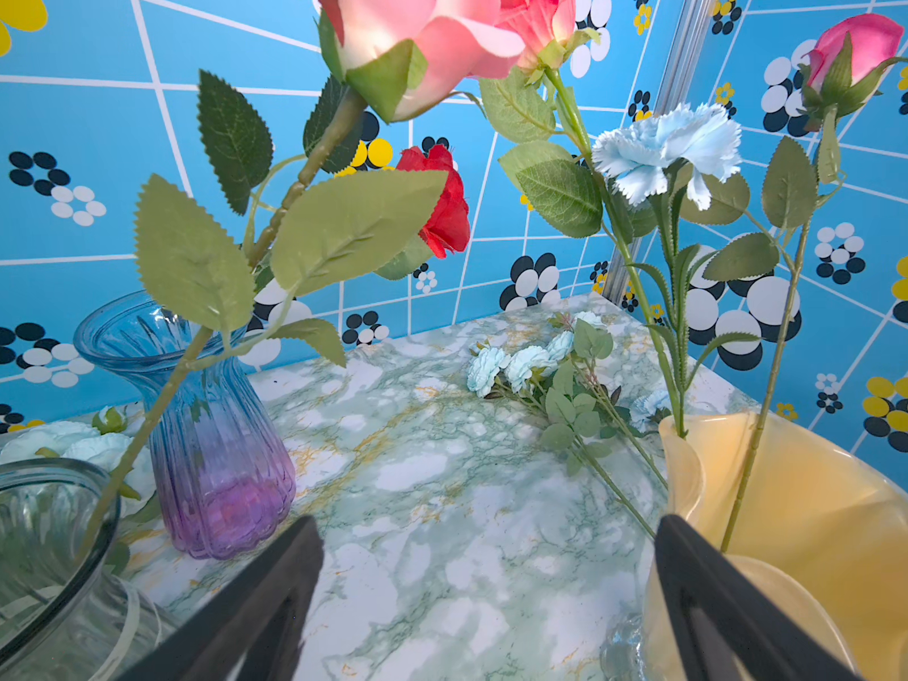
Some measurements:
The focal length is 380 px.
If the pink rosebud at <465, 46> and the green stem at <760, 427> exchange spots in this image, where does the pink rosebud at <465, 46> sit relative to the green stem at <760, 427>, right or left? Right
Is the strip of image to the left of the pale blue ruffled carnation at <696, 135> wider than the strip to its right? Yes
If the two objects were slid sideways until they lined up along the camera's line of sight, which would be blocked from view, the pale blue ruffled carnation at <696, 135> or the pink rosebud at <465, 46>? The pale blue ruffled carnation
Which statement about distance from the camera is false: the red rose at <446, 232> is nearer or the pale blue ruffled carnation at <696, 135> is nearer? The red rose is nearer
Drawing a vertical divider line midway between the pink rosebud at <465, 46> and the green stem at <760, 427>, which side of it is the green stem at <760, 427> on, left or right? Right
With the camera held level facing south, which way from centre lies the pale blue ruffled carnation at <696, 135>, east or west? West
